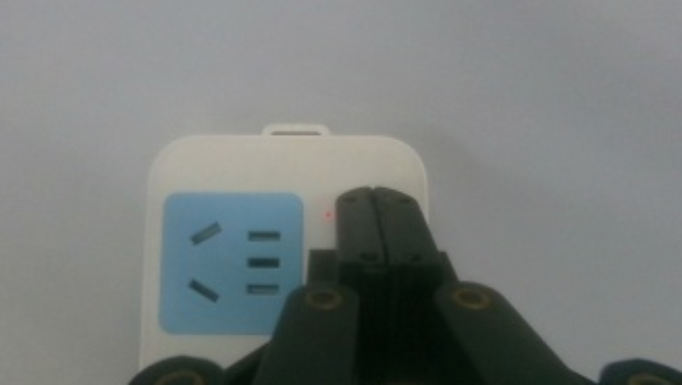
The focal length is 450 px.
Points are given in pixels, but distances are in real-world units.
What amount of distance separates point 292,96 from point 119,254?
0.073 metres

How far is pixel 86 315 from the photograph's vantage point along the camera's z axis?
135mm

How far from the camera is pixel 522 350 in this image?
0.061 metres

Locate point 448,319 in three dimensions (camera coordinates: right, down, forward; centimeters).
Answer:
(1.6, 1.9, 6.8)

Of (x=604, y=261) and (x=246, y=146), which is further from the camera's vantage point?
(x=604, y=261)

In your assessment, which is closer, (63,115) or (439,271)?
(439,271)

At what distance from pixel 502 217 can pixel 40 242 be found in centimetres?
14.4

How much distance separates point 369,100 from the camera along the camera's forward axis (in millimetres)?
146

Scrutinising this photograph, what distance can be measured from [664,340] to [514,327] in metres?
0.109

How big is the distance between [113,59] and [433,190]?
0.111m

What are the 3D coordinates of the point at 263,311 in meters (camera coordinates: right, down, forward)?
(-0.019, 0.029, 0.109)

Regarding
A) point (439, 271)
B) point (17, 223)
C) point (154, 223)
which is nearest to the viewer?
point (439, 271)

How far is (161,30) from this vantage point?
5.75 inches

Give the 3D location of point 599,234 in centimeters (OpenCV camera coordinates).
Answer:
(8.2, 1.3, 14.4)

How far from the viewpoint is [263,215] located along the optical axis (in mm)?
112

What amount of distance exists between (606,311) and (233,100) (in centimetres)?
13.4

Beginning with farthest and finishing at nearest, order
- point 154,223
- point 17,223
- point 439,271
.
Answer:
1. point 17,223
2. point 154,223
3. point 439,271

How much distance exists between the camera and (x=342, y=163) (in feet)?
0.375

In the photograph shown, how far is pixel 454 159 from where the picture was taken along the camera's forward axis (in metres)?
0.145

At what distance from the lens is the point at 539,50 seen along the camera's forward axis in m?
0.150

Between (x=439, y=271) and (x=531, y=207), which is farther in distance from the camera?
(x=531, y=207)

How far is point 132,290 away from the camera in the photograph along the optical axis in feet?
0.448

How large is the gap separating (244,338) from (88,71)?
10.1 centimetres
